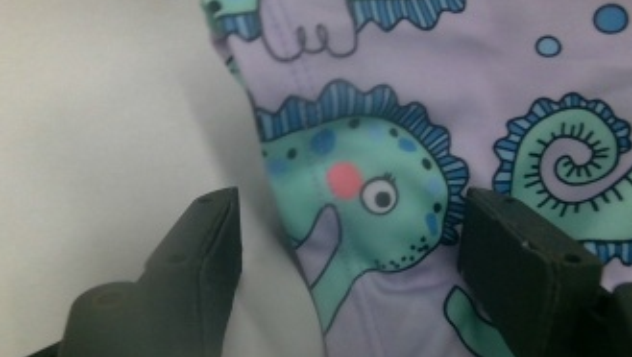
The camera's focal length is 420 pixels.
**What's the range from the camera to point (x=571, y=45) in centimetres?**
9.5 cm.

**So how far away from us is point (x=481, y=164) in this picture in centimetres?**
Estimated at 9.7 cm.

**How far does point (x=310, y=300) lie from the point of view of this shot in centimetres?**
The depth is 12.2 cm.

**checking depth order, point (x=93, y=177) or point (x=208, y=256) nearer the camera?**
Point (x=208, y=256) is nearer the lens.

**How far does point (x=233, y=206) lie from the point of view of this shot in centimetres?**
The camera is 9.2 cm from point (x=233, y=206).

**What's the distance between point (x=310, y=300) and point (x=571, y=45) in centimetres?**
That's roughly 9.3 cm.

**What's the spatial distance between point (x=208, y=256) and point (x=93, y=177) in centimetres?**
I get 8.4 cm.

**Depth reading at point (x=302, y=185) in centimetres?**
About 9.5 cm from the camera.

